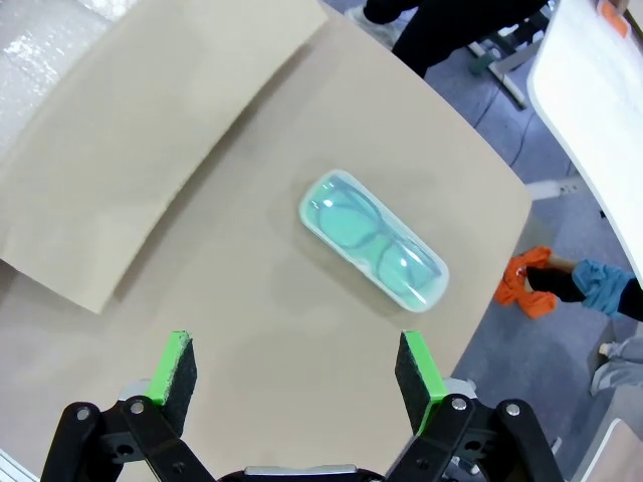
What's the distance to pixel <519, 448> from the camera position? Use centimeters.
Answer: 7.3 cm
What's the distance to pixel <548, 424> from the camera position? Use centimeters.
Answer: 160.4 cm
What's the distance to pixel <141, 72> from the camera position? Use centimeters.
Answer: 21.4 cm
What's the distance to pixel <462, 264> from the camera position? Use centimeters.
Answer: 38.3 cm
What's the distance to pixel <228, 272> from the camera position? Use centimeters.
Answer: 30.7 cm
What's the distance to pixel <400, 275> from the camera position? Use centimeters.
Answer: 33.1 cm
